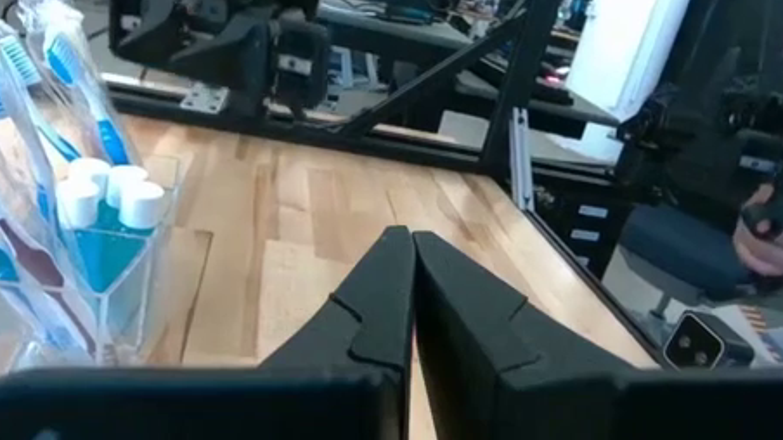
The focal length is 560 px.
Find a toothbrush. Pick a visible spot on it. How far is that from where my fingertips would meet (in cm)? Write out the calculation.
Where the fingertips would meet: pixel (412, 252), depth ~ 11.0 cm
Toothbrush: pixel (61, 54), depth ~ 29.8 cm
Ahead = object depth - fingertip depth = 29.8 - 11.0 = 18.8 cm
Right of the fingertips ~ -17.0 cm
Down from the fingertips ~ -7.2 cm
Distance = sqrt(ahead**2 + right**2 + down**2) = sqrt(18.8**2 + (-17.0)**2 + (-7.2)**2) = 26.3 cm
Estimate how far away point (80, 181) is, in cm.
31.8
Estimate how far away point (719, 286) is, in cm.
148.8
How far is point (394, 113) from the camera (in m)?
0.77
